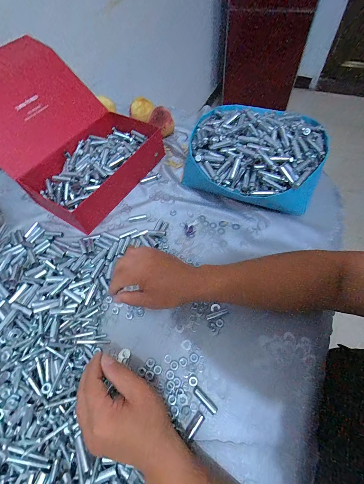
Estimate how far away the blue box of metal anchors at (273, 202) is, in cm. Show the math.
Edge pixels: (190, 137), (321, 173)
True size ≈ 30.4 cm
Apparent size = √((321 − 190)² + (173 − 137)²) = 136 px
Focal length ≈ 230 px
Distance from the camera = focal length × true size ÷ apparent size = 230 × 30.4 ÷ 136 = 51.4 cm
